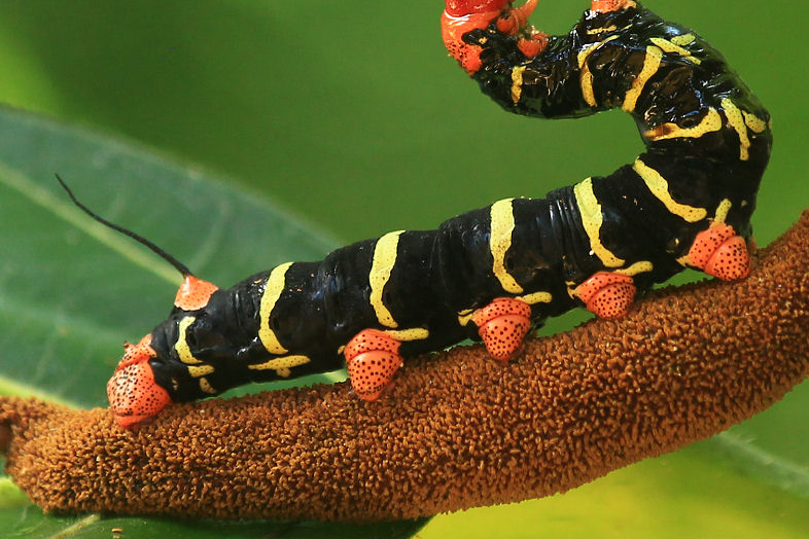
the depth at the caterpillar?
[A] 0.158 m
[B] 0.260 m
A
